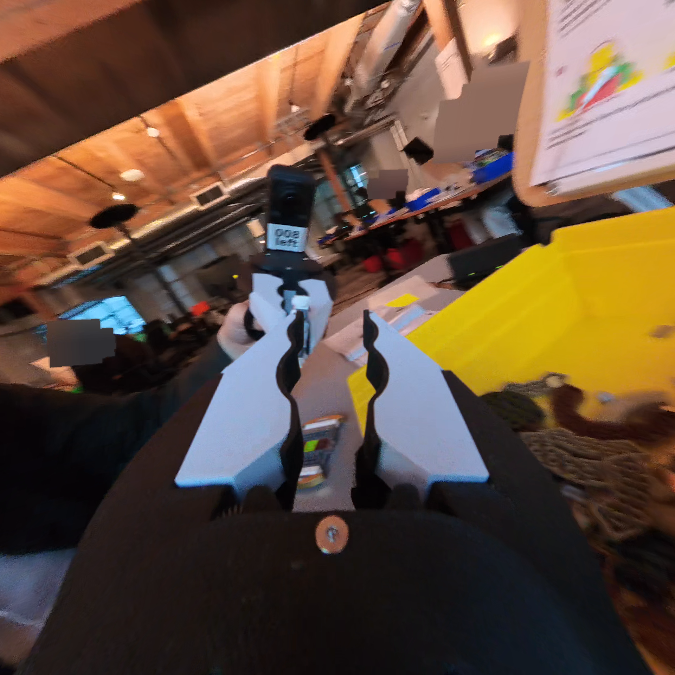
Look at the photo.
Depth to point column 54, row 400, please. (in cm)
36.4 cm
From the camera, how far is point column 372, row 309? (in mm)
720 mm
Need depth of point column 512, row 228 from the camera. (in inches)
93.4 in
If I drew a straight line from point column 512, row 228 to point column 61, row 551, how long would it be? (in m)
2.946 m
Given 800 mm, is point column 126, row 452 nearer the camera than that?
Yes
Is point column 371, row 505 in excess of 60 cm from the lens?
No
